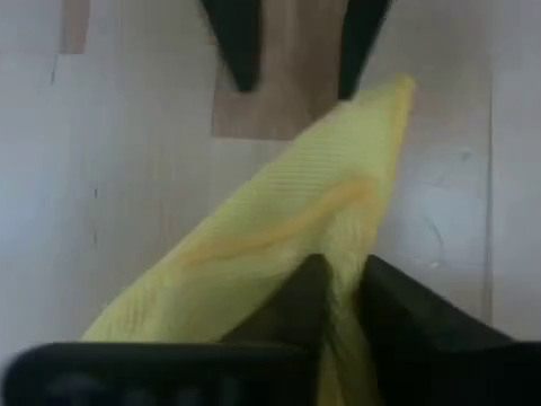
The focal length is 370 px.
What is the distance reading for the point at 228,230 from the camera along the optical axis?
10.7 centimetres

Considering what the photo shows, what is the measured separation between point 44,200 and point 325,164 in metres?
0.086

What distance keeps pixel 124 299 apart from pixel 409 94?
10.5 cm

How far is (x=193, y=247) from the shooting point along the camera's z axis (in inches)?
4.22

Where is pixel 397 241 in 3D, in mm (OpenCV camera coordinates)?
(38, 12, 107)

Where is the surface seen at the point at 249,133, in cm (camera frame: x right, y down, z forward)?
(-0.6, -2.1, 11.5)

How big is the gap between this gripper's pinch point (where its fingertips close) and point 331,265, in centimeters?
0.9

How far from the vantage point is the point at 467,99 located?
0.109 metres

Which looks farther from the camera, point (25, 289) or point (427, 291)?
point (25, 289)

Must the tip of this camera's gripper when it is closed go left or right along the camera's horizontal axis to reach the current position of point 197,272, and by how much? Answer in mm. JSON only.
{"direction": "left", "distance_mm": 42}

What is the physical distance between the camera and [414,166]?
0.358 ft

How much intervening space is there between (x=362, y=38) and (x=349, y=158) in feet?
0.113

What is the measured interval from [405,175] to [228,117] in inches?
2.26

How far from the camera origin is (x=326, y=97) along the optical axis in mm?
114

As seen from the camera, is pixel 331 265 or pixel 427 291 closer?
pixel 427 291

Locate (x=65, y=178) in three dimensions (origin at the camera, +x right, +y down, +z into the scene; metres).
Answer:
(-0.062, -0.007, 0.119)

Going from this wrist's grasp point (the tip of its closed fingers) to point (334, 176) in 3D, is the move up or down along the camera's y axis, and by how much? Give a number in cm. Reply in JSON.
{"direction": "up", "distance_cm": 2.7}

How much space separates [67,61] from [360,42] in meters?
0.094

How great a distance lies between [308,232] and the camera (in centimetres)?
10.3

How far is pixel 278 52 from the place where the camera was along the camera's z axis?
0.116 meters

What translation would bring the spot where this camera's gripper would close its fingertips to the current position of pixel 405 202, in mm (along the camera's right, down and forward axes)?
(19, -19, 1)

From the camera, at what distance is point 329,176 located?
10.5 centimetres

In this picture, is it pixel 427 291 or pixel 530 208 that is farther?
pixel 530 208

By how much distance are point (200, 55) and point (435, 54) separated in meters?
0.075

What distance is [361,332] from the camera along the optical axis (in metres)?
0.095
